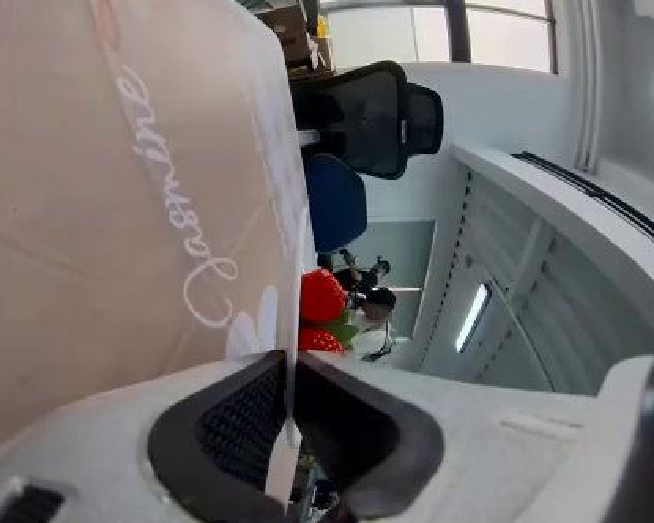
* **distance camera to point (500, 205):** 266.0 cm
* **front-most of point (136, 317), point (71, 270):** point (71, 270)
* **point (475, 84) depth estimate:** 262.8 cm
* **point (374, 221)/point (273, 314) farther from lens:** point (374, 221)
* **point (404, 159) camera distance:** 96.6 cm
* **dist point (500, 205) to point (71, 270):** 351.6 cm
